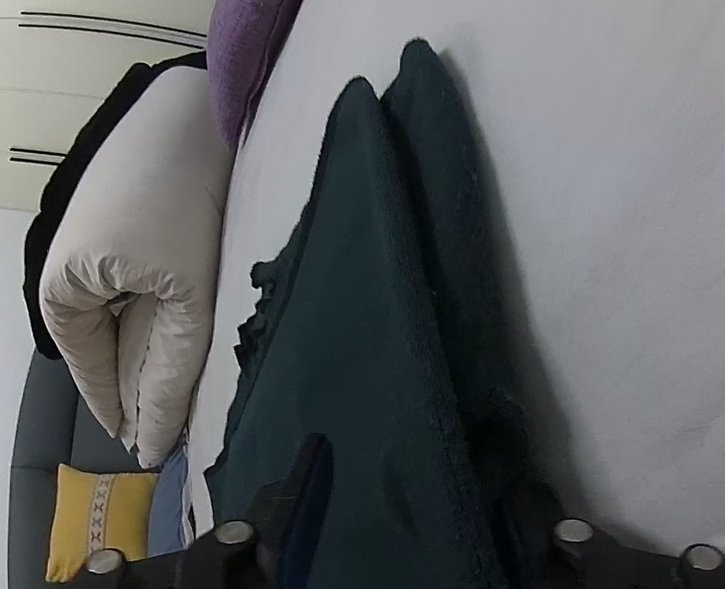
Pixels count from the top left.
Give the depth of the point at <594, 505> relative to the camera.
That's 8.3 cm.
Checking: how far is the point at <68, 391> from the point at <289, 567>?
Roughly 181.5 cm in a straight line.
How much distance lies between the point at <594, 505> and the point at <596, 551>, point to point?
That's roughly 2.5 cm.
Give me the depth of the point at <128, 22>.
It's about 163.0 cm away.
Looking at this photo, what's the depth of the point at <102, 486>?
It's 118.2 cm away.
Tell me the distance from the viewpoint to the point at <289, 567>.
Close to 6.9 cm.
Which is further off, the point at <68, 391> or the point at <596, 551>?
The more distant is the point at <68, 391>.
